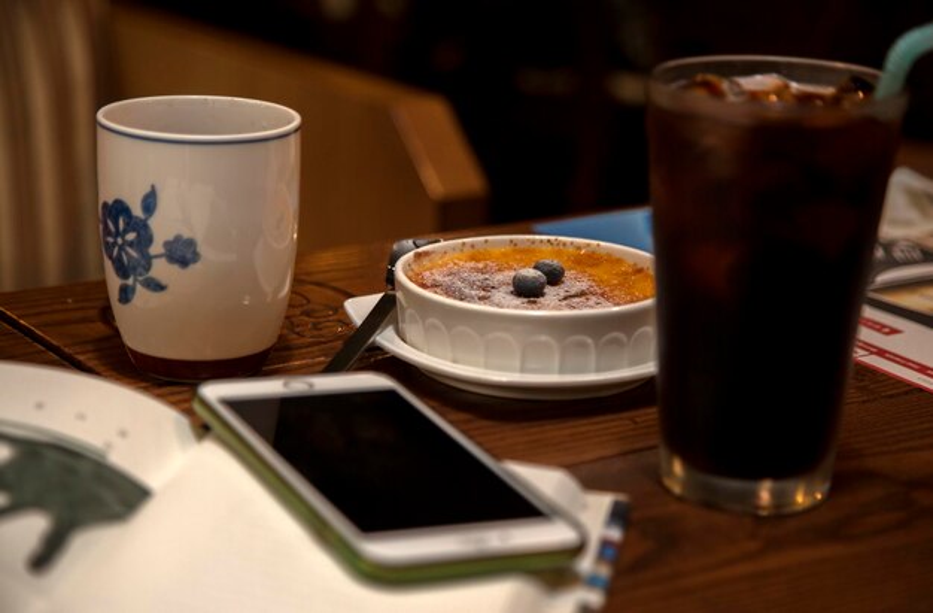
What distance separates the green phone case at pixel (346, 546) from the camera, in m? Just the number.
0.576
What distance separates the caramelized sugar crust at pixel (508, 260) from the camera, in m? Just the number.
0.803
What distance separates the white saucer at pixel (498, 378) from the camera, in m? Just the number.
0.718
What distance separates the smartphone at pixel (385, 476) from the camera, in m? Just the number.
0.617
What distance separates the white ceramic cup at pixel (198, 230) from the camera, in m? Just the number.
0.721
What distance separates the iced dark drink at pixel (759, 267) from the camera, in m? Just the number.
0.632
